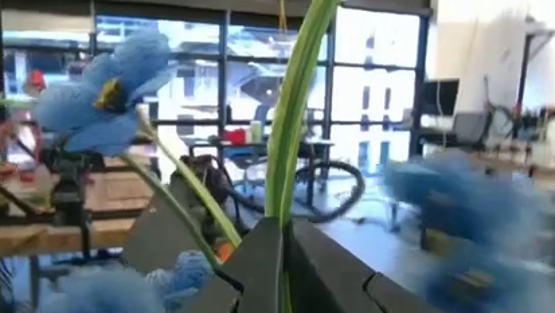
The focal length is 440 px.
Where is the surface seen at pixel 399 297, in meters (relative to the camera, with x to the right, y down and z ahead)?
(0.018, 0.021, 0.066)

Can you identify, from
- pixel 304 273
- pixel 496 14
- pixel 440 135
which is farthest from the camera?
pixel 496 14

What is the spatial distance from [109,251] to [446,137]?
3.461 m

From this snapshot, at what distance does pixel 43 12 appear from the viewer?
436.4cm

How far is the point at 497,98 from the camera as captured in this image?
4.508m

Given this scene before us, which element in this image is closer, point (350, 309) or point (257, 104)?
point (350, 309)

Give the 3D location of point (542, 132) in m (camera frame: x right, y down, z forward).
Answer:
(1.995, -0.182, 3.404)

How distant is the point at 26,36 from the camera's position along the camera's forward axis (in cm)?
434.3

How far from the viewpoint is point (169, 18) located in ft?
15.657

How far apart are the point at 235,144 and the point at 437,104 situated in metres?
2.021

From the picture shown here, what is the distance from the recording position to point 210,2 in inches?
187.57

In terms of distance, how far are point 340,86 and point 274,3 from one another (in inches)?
49.00

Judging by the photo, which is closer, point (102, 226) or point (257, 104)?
point (102, 226)

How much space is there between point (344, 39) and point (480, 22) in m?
1.475

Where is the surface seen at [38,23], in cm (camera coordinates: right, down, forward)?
(-246.3, -137.1, 435.5)

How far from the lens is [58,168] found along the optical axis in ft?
4.720

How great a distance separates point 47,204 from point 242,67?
12.225 feet

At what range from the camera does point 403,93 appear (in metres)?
5.444

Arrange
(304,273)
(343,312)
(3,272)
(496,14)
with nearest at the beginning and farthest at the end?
(343,312) → (304,273) → (3,272) → (496,14)

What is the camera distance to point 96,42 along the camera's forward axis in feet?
14.999

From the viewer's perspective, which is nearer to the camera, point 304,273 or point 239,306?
point 239,306

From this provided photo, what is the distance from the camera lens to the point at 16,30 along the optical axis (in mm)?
4297

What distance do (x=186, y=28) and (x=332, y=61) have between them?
5.783 ft
